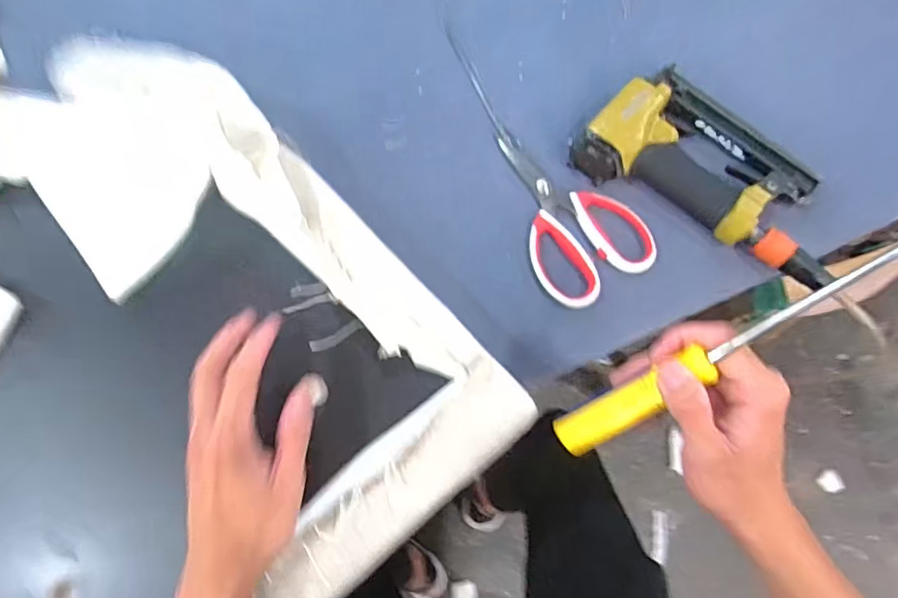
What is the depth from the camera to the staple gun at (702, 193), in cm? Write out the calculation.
Edges: (570, 146), (831, 275)
Real size across the line of sight ≈ 26.9 cm
Size in the image = √((831 - 570)² + (275 - 146)²) = 291 px
Focal length ≈ 560 px
Depth = focal length × real size / size in the image = 560 × 26.9 / 291 = 51.8 cm
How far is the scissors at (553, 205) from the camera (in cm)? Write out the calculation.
Edges: (444, 30), (657, 247)
Real size across the line of sight ≈ 28.8 cm
Size in the image = √((657 - 444)² + (247 - 30)²) = 304 px
Depth = focal length × real size / size in the image = 560 × 28.8 / 304 = 53.1 cm
